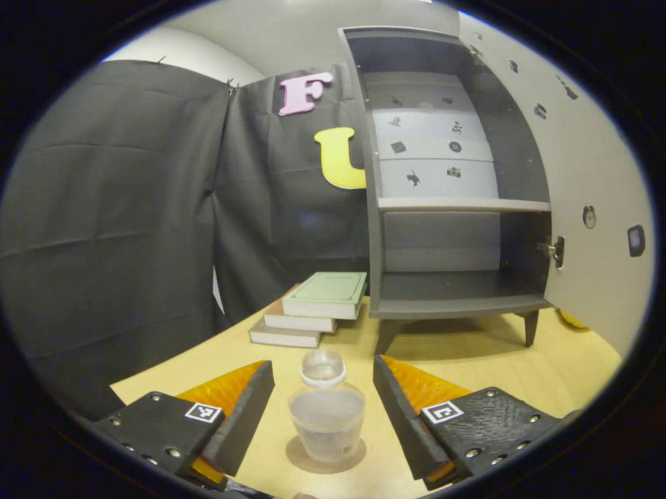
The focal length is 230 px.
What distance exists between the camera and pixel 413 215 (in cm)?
29.4

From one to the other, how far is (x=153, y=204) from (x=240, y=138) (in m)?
0.286

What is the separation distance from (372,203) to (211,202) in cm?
46.6

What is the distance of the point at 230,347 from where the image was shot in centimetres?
23.1

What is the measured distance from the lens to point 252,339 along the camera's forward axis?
0.245 metres

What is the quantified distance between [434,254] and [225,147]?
0.562m

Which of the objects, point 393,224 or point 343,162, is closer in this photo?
point 393,224

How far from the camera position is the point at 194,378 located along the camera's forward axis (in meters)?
0.160

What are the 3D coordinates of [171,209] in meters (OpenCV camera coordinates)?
(-0.368, -0.106, 0.402)

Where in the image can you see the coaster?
[326, 467]

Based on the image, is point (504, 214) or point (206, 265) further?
point (206, 265)

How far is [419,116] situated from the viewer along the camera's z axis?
277 mm

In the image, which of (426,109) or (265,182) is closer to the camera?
(426,109)

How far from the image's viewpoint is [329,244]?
45.2 centimetres

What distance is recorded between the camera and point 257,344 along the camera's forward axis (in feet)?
0.795

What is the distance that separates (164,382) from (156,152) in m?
0.533

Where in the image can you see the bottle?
(326, 416)

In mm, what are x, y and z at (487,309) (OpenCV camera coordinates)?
(139, 60, 158)

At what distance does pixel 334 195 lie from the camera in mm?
430
